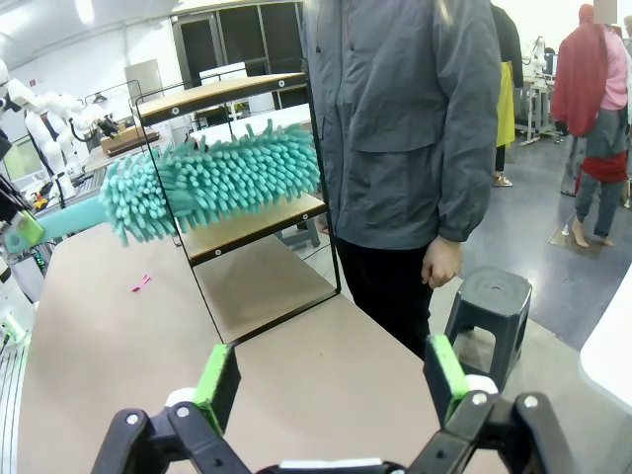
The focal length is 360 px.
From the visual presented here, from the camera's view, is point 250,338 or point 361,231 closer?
point 250,338

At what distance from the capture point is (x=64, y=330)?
577mm

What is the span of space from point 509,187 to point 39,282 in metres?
3.68

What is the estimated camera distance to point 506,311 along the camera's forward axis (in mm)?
1021

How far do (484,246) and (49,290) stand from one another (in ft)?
6.85

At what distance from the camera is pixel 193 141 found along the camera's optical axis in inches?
15.68

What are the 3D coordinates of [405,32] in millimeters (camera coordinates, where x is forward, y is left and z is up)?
(499, -147, 352)

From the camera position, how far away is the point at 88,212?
35.2 centimetres

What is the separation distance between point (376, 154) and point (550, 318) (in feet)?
4.24

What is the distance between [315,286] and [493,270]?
35.04 inches

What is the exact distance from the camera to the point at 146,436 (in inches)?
3.37

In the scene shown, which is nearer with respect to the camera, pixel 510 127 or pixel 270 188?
pixel 270 188

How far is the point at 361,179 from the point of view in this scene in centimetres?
67.0

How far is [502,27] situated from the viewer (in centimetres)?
195.8

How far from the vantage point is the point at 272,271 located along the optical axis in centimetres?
66.6

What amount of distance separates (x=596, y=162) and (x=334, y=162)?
1.75 meters

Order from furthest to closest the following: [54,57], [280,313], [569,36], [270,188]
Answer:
[54,57] > [569,36] > [280,313] > [270,188]

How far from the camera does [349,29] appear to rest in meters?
0.57

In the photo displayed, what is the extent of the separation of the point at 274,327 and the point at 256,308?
61 mm

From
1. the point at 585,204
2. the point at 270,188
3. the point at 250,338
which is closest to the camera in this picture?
the point at 270,188

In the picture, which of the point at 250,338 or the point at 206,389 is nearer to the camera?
the point at 206,389

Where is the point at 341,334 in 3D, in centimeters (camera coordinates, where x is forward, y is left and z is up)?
(49.9, -3.6, -12.7)

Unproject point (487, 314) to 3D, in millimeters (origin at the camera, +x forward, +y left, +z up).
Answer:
(1059, -562, -225)
